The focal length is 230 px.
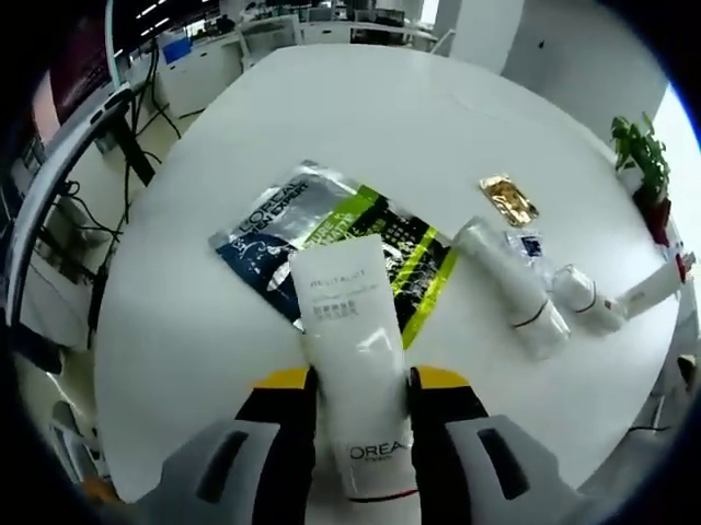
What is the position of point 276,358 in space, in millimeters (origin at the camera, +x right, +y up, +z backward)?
(-48, -57, -126)

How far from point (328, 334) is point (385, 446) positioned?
6.6 cm

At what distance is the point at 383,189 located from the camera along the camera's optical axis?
0.192 m

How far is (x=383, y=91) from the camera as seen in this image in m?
0.306

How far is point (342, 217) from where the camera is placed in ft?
0.559

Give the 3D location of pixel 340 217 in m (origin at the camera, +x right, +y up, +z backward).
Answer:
(-0.011, 0.034, -0.170)

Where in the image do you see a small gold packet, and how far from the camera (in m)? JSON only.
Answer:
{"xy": [507, 196], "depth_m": 0.203}

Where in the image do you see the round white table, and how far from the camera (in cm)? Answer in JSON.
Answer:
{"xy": [362, 120], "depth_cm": 24.9}

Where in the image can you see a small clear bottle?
(585, 295)

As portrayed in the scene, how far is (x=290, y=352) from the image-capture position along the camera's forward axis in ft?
0.422

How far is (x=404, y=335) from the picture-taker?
0.445 ft

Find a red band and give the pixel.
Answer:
[681,267]

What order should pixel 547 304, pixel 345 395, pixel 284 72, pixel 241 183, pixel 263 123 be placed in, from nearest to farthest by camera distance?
pixel 345 395, pixel 547 304, pixel 241 183, pixel 263 123, pixel 284 72

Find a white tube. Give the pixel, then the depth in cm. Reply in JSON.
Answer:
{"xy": [353, 348], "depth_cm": 10.2}

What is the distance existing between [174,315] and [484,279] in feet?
0.766

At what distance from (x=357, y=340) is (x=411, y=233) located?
0.097 meters

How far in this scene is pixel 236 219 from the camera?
0.169 m

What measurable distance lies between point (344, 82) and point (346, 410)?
1.484 ft

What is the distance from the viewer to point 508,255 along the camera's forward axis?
136 mm

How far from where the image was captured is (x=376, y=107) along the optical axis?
0.271 metres

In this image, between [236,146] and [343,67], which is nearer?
[236,146]

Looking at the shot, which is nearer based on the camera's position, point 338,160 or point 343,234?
point 343,234
